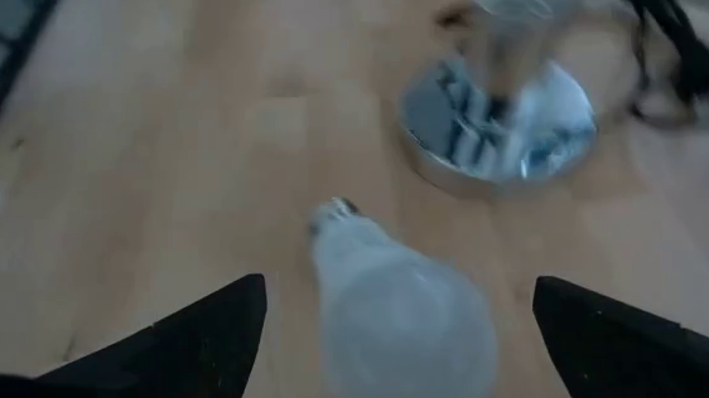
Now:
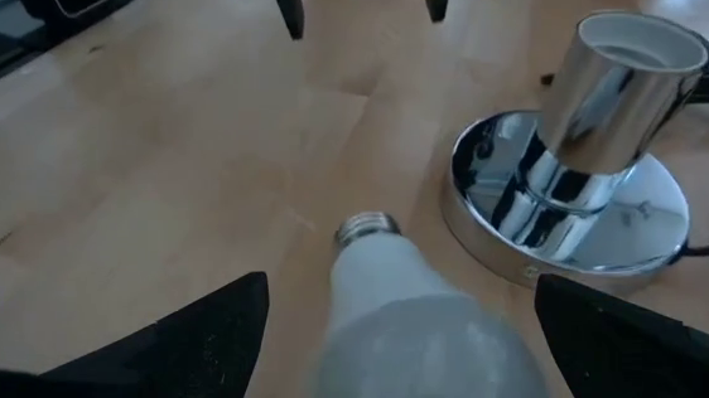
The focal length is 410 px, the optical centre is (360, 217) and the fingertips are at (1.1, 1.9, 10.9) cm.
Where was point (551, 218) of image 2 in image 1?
[493, 141]
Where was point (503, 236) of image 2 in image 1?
[466, 169]
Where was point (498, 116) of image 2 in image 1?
[423, 68]
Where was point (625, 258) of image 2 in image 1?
[557, 155]
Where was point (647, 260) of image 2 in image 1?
[572, 147]
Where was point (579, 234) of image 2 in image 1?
[517, 145]
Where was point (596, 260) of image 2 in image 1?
[537, 163]
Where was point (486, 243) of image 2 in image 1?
[455, 180]
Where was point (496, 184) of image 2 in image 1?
[444, 128]
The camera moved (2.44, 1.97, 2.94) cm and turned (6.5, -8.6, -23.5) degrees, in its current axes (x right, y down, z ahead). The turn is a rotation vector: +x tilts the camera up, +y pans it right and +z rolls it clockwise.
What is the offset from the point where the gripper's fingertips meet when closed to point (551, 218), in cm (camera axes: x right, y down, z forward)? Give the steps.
Match in image 1: (493, 141)
Lens distortion: small
Corrected for the turn = (493, 141) rotated by (-6.5, 8.6, 23.5) degrees = (574, 259)
Shift in y = 259 − 218 = 41 px
Pixels from centre = 259 − 217 = 42 px
Depth = (focal length × move down − pixels from centre × move ahead) / shift = (410 × 1.97 − 42 × 2.94) / 41 = (807.7 − 123.48) / 41 = 684.22 / 41 = 16.7 cm
Right of the camera = (x − centre x) × depth / focal length = (551 − 360) × 16.7 / 410 = 7.8 cm
Down from the camera = (y − centre y) × depth / focal length = (218 − 217) × 16.7 / 410 = 0.0 cm
From the fingertips = (right, down, depth) − fingertips = (7.8, 0.0, 16.7) − (1.1, 1.9, 10.9) = (6.7, -1.9, 5.8) cm
Would the fingertips close on that exact spot? no
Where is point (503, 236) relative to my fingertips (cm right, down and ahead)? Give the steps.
Match in image 1: (466, 169)
Lens distortion: small
Corrected for the turn = (466, 169) rotated by (-6.5, 8.6, 23.5) degrees = (535, 275)
Shift in y = 275 − 236 = 39 px
Pixels from centre = 275 − 217 = 58 px
Depth = (focal length × move down − pixels from centre × move ahead) / shift = (410 × 1.97 − 58 × 2.94) / 39 = (807.7 − 170.52) / 39 = 637.18 / 39 = 16.3 cm
Right of the camera = (x − centre x) × depth / focal length = (503 − 360) × 16.3 / 410 = 5.7 cm
Down from the camera = (y − centre y) × depth / focal length = (236 − 217) × 16.3 / 410 = 0.8 cm
From the fingertips = (right, down, depth) − fingertips = (5.7, 0.8, 16.3) − (1.1, 1.9, 10.9) = (4.6, -1.1, 5.4) cm
Would the fingertips close on that exact spot? no
